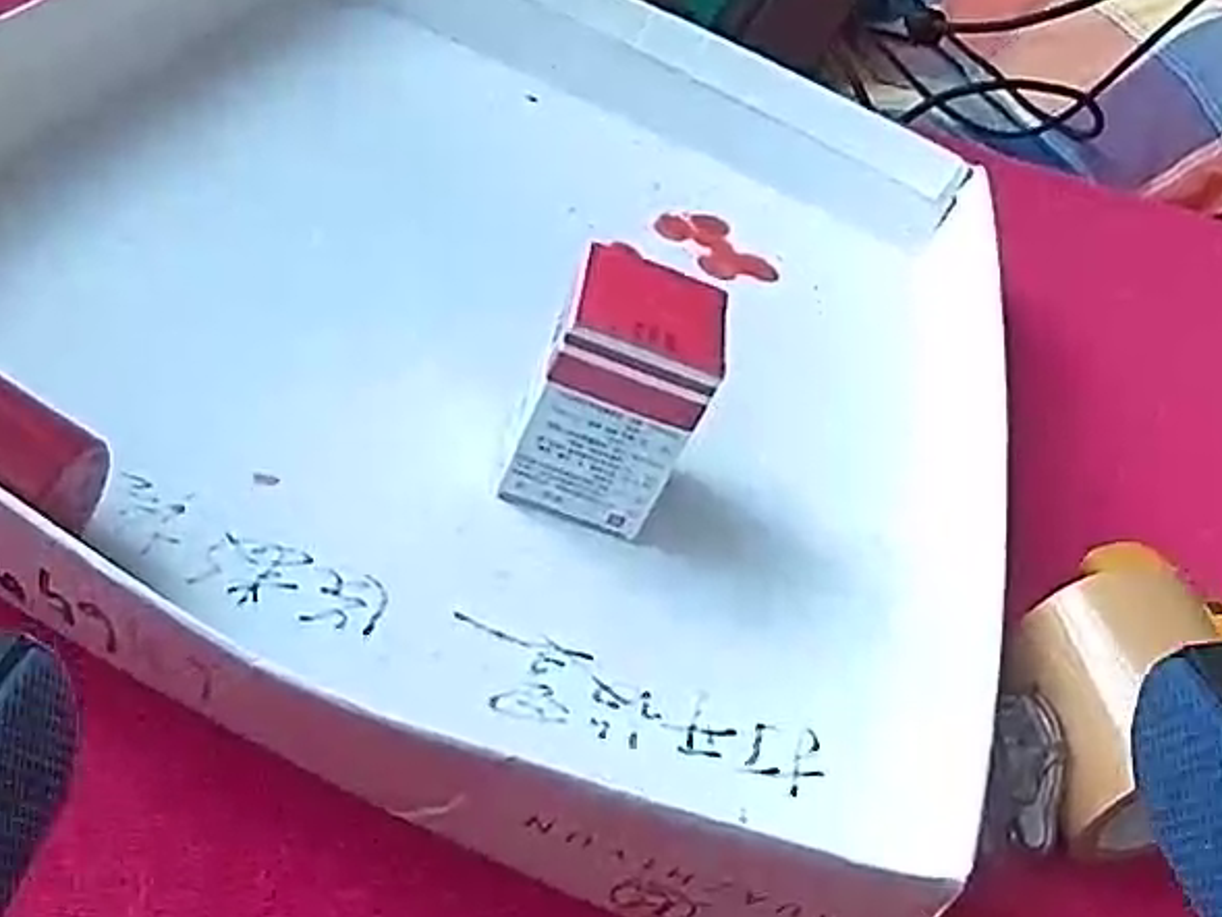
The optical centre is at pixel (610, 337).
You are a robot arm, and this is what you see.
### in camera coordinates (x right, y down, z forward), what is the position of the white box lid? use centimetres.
[2.1, 7.4, 17.1]

